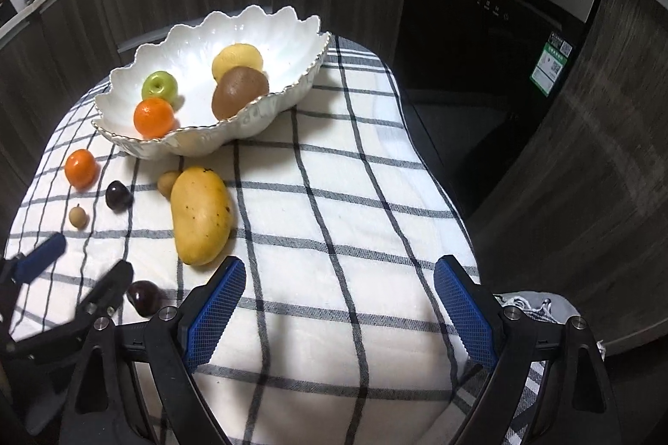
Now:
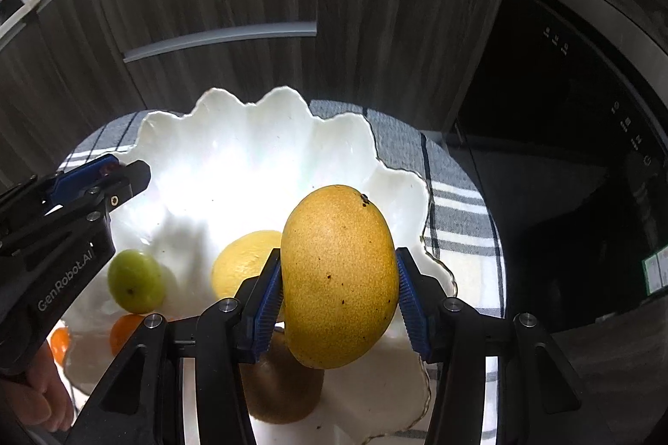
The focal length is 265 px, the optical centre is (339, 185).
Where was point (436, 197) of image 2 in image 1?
[342, 56]
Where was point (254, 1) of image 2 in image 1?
out of view
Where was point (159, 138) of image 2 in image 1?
[181, 38]
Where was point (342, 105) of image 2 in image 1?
hidden
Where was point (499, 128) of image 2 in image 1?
[420, 64]
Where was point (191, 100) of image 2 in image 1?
hidden
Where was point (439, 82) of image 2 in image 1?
[373, 45]
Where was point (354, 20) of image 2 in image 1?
[299, 3]
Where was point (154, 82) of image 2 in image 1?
hidden
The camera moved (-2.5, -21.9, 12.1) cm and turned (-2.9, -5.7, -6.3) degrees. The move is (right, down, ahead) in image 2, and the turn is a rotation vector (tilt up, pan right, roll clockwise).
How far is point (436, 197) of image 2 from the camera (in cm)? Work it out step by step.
In image 1: (342, 56)
Lens distortion: too large to triangulate
Depth by eye ≈ 22.9 cm
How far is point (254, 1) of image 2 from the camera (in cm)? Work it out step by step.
In image 1: out of view, so can't triangulate
Depth by eye ≈ 46.7 cm
